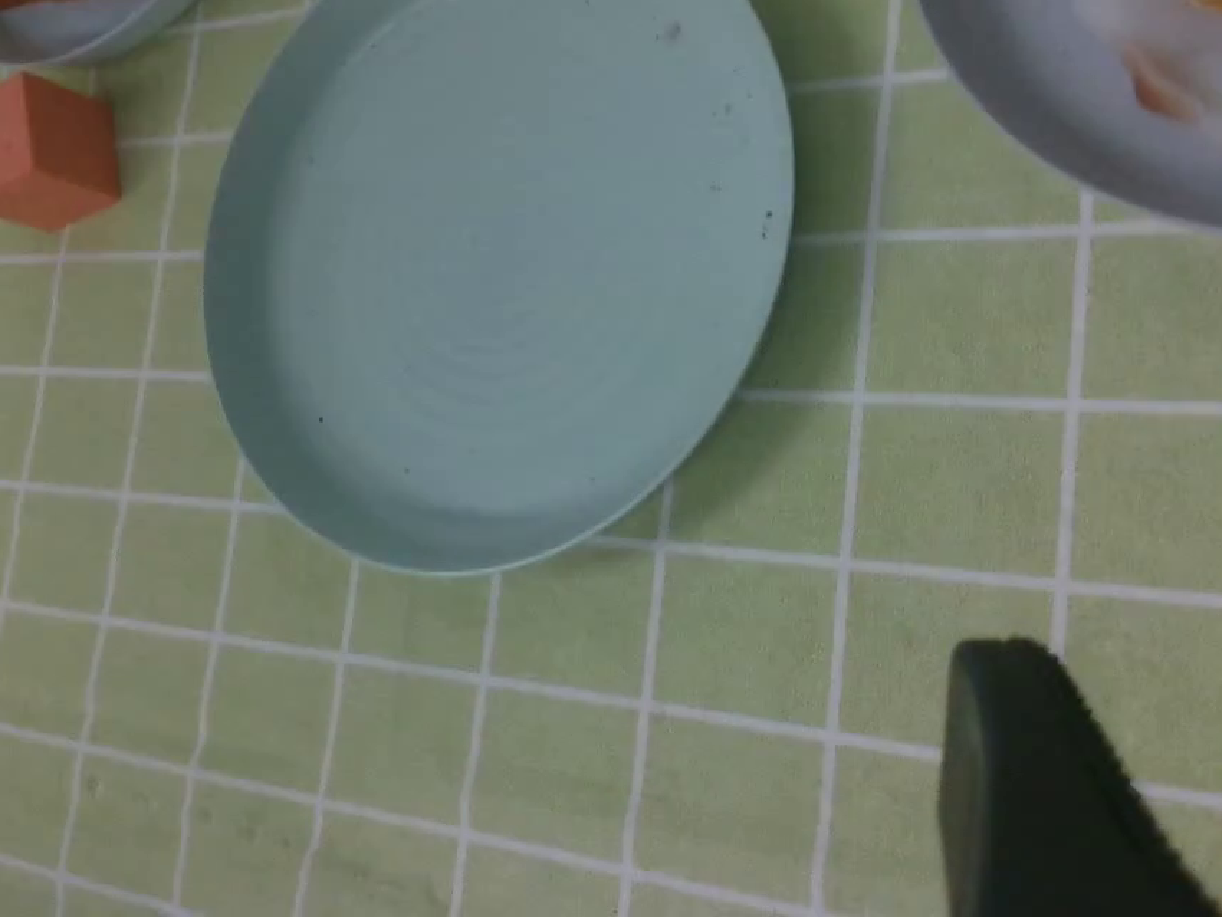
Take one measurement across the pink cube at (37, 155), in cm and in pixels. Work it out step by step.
Actual size ≈ 5.2 cm
Edge pixels: (33, 77), (42, 231)
Apparent size = √((42 - 33)² + (231 - 77)²) = 154 px
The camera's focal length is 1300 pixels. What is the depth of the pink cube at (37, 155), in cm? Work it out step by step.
Distance = focal length · actual size / apparent size = 1300 · 5.2 / 154 = 43.9 cm
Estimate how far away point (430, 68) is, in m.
0.387
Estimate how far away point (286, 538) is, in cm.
38.7
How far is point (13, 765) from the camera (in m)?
0.425
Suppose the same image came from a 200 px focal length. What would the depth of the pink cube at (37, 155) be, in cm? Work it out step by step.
Distance = focal length · actual size / apparent size = 200 · 5.2 / 154 = 6.8 cm
